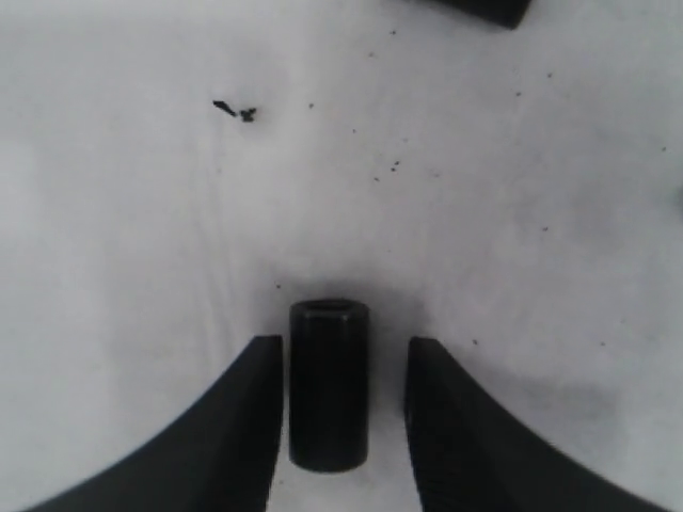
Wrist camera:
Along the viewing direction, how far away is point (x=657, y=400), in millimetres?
About 119 millimetres from the camera.

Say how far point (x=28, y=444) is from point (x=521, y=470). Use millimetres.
123 millimetres

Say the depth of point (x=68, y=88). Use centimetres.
Close to 13.0 centimetres.

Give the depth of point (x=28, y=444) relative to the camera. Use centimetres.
The depth is 13.4 centimetres.

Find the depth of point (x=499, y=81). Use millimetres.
Its depth is about 121 millimetres.

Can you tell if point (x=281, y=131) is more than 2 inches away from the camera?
Yes.

